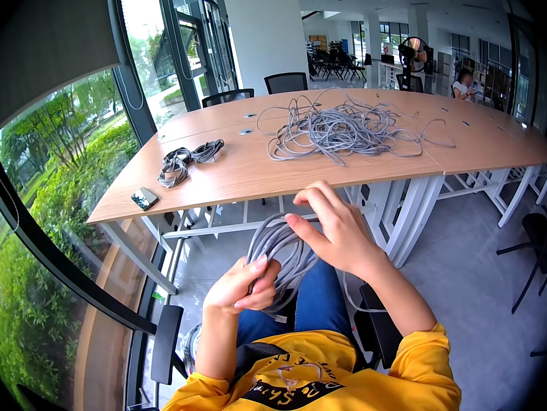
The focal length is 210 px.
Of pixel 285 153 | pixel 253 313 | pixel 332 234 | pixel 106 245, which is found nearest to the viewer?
pixel 332 234

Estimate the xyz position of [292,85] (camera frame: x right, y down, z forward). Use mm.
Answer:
(222, -1349, 2101)

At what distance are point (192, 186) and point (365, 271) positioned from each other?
1.981ft

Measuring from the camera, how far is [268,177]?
0.637 m

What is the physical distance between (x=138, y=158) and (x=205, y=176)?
614 millimetres

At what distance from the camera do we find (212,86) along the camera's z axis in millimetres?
3345

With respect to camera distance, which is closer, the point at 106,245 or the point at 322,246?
the point at 322,246

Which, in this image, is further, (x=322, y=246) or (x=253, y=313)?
(x=253, y=313)

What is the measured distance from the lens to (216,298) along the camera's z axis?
0.235 m

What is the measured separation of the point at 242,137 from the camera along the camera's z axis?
91.2 cm

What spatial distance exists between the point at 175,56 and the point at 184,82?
1.240ft

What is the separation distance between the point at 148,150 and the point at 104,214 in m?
0.539

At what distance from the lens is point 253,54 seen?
1.878 m

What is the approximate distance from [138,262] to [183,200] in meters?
0.687

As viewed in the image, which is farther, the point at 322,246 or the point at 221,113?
the point at 221,113

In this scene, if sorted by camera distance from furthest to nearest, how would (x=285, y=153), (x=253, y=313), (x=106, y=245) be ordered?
(x=106, y=245)
(x=285, y=153)
(x=253, y=313)

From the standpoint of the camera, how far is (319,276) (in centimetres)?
59.3

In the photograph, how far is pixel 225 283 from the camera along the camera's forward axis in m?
0.227

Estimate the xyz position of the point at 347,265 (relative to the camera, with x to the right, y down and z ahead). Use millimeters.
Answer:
(85, 69, 228)

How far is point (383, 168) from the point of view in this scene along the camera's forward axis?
0.610 m

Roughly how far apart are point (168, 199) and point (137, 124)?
3.296 feet

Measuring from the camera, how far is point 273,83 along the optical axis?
2.047 meters

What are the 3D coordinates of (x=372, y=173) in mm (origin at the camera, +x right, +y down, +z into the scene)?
(305, -98, 594)
